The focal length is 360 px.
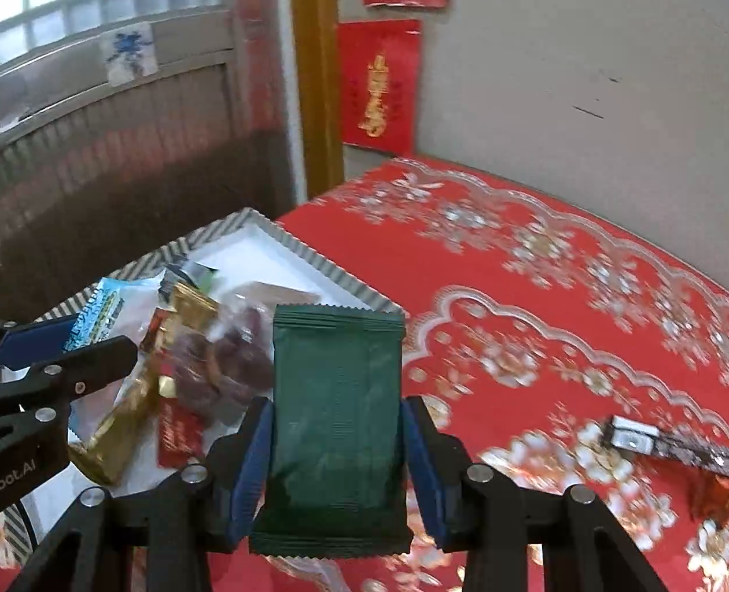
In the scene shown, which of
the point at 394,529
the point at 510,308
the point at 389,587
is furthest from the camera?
the point at 510,308

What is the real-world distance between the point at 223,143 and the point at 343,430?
571 mm

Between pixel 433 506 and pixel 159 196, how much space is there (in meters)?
0.566

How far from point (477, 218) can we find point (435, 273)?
13.9cm

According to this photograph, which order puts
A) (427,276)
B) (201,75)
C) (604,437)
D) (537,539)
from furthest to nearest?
(201,75), (427,276), (604,437), (537,539)

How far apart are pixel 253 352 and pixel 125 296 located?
77 mm

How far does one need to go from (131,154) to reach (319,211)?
29.7cm

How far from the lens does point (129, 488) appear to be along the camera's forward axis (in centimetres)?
17.2

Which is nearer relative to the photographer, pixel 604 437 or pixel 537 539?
pixel 537 539

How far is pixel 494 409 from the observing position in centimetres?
23.5

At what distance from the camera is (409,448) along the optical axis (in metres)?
0.101

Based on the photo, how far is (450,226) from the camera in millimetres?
418

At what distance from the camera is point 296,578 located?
147mm

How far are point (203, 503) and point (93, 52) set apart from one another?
0.523 m

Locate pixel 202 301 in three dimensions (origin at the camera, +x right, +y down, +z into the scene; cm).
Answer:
(-13.7, 0.4, 28.0)

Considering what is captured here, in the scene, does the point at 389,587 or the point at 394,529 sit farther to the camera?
the point at 389,587

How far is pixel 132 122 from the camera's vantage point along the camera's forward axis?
38.5 cm

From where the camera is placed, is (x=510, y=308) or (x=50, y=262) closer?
(x=510, y=308)

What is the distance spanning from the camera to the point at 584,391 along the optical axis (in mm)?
243

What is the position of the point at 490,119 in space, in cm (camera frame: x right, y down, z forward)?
(21.1, -29.1, 51.1)

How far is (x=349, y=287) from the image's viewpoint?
11.29 inches

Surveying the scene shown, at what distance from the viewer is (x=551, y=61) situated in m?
0.395

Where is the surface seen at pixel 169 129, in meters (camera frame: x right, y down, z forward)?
(-0.290, -0.260, 0.442)
